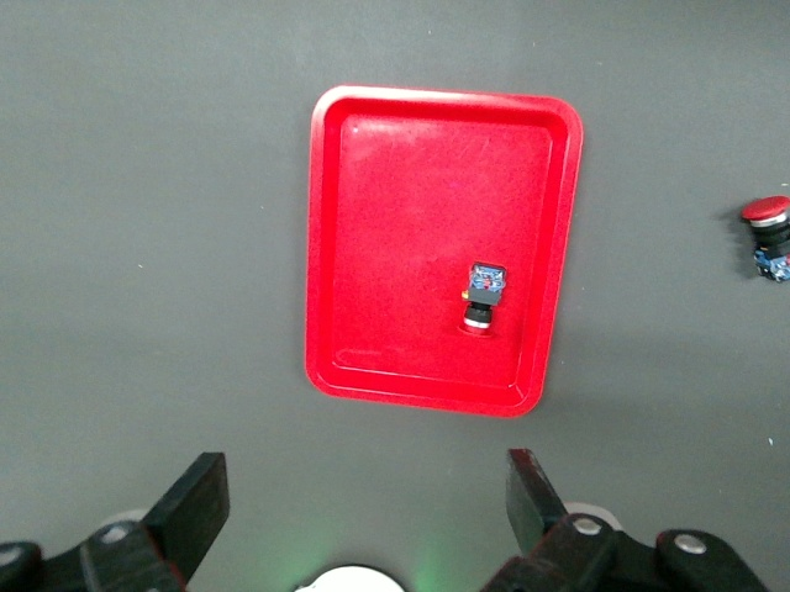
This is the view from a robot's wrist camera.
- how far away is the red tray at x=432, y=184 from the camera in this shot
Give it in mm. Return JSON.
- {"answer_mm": 504}
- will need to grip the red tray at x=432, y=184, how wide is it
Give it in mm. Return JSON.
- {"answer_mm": 262}
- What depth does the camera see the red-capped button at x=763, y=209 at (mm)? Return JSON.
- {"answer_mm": 454}
